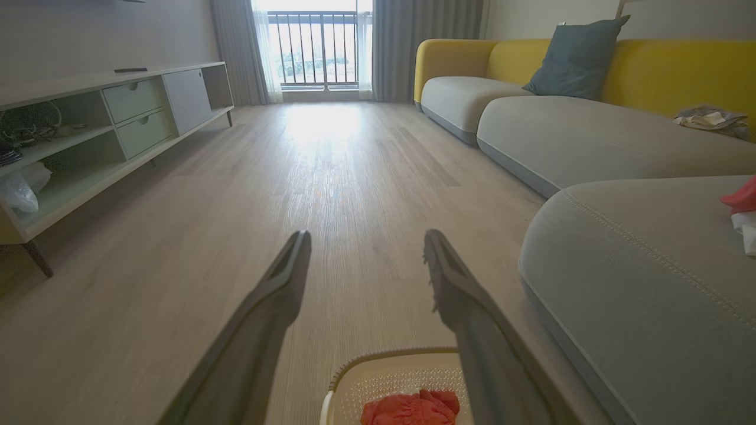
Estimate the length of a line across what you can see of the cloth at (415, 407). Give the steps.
Physical size ≈ 16.6 cm
Opposite edges: (364, 407), (459, 407)
Size in pixels = 459 - 364 = 95 px
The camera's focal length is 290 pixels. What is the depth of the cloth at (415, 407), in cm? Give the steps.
Depth = focal length * physical size / size in pixels = 290 * 16.6 / 95 = 50.7 cm
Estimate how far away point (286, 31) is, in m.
3.028
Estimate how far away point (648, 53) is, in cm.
120.2
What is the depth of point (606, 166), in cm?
87.6
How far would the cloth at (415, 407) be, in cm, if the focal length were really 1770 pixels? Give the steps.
Depth = focal length * physical size / size in pixels = 1770 * 16.6 / 95 = 309.3 cm
